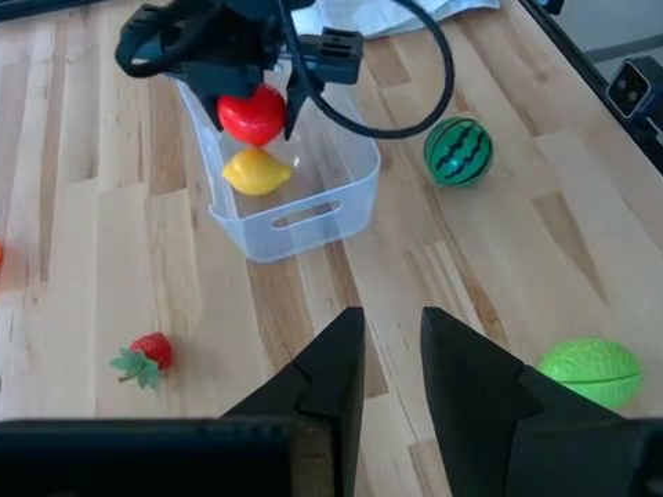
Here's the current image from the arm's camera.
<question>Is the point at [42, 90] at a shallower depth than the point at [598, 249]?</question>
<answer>nope</answer>
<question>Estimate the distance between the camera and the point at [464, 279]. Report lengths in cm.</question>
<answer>~37.7 cm</answer>
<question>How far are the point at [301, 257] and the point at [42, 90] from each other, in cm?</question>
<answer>~41.0 cm</answer>
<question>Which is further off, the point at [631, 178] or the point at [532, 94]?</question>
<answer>the point at [532, 94]</answer>
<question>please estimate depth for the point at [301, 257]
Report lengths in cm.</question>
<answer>~40.5 cm</answer>
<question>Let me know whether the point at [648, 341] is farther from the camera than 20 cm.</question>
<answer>yep</answer>
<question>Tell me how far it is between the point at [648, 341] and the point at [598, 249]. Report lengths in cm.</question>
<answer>~8.7 cm</answer>
